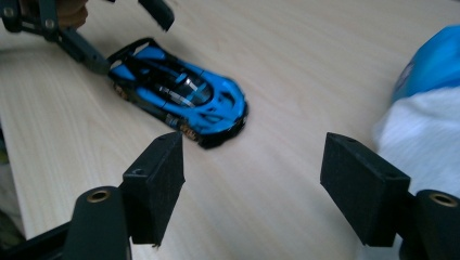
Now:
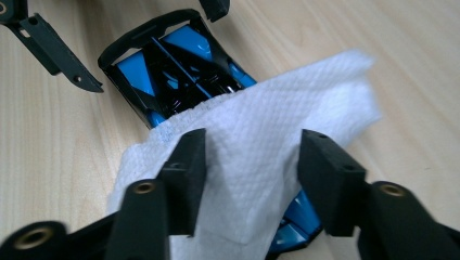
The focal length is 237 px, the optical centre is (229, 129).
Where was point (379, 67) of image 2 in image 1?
[264, 53]
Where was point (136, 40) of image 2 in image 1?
[119, 57]
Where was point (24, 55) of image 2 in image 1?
[38, 86]
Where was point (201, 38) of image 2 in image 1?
[157, 50]
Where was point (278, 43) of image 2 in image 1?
[204, 52]
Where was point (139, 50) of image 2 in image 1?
[121, 61]
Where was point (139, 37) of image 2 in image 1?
[120, 55]
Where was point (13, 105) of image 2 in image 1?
[38, 113]
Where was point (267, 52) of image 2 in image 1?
[199, 57]
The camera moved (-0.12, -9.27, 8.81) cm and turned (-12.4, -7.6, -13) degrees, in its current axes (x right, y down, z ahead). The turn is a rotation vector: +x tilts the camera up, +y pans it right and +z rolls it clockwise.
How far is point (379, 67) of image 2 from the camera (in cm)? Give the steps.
Same point in image 1: (264, 53)
Lens distortion: small
With the camera's turn undone = (264, 53) rotated by (12.4, 7.6, 13) degrees = (327, 3)
Parallax in y = 3 − 67 = -64 px
Pixels from centre = 3 − 129 = -126 px
Depth = (focal length × move down − pixels from centre × move ahead) ÷ parallax = (237 × (-9.27) − (-126) × 8.81) ÷ (-64) = (-2196.99 − (-1110.06)) ÷ (-64) = -1086.93 ÷ (-64) = 17.0 cm
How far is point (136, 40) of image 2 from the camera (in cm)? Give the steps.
Same point in image 1: (119, 57)
Lens distortion: small
With the camera's turn undone = (119, 57) rotated by (12.4, 7.6, 13) degrees = (171, -20)
Parallax in y = -20 − 40 = -60 px
Pixels from centre = -20 − 129 = -149 px
Depth = (focal length × move down − pixels from centre × move ahead) ÷ parallax = (237 × (-9.27) − (-149) × 8.81) ÷ (-60) = (-2196.99 − (-1312.69)) ÷ (-60) = -884.3 ÷ (-60) = 14.7 cm
